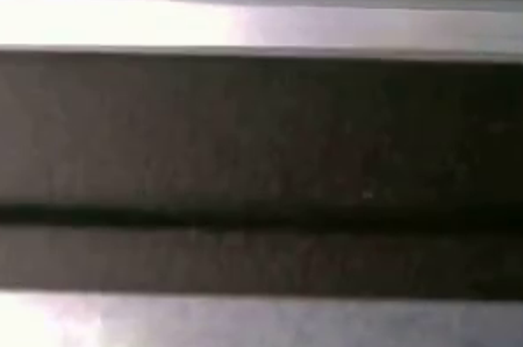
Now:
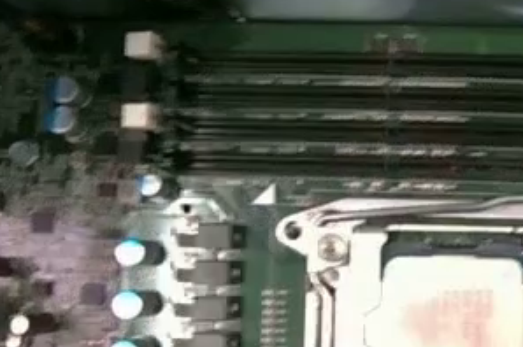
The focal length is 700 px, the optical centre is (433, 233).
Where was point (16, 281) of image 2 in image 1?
out of view
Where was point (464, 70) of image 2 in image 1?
hidden
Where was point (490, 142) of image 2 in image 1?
out of view
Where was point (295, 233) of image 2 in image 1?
out of view
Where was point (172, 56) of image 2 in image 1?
hidden
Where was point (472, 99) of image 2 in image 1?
out of view
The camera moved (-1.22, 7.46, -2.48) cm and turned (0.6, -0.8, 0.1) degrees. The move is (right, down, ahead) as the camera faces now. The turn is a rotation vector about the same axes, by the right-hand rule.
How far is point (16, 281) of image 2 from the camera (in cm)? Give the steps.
Match in image 1: out of view, so can't triangulate
Estimated depth: about 20.2 cm
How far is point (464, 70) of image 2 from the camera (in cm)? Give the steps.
Match in image 1: hidden, so can't triangulate
Estimated depth: about 20.4 cm
